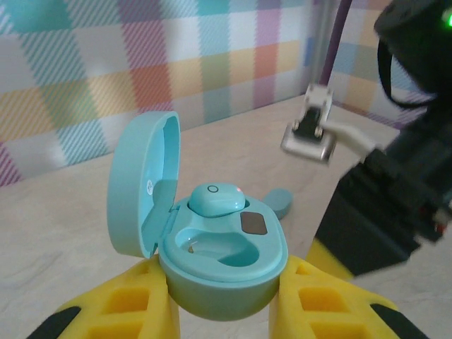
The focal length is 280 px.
Need to know how long the seated earbud is before moving on. Answer in cm.
Answer: 2.1 cm
If you stretched a string from the empty well located at [210, 248] straight to the seated earbud located at [216, 198], how long would it be? Answer in cm.
Answer: 1.8 cm
Tell me which of the lid and the seated earbud sits nearer to the lens.
Answer: the lid
